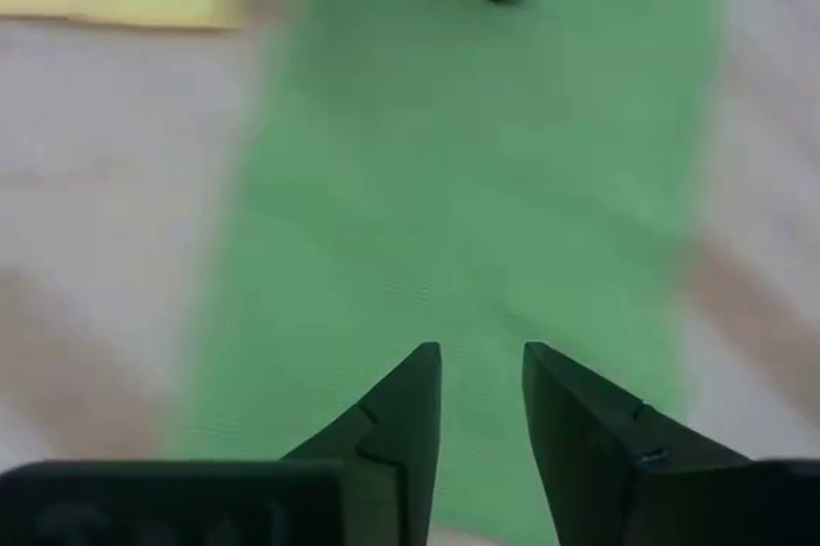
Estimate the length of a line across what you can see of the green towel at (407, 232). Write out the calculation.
Physical size ≈ 19.6 cm
Edges: (234, 198), (674, 285)
Size in pixels = √((674 − 234)² + (285 − 198)²) = 449 px
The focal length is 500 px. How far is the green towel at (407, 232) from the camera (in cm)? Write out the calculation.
Depth = focal length × physical size ÷ size in pixels = 500 × 19.6 ÷ 449 = 21.8 cm
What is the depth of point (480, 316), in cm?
21.0
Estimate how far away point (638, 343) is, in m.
0.214
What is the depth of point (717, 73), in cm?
25.1
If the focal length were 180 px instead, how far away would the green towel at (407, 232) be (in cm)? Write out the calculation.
Depth = focal length × physical size ÷ size in pixels = 180 × 19.6 ÷ 449 = 7.9 cm
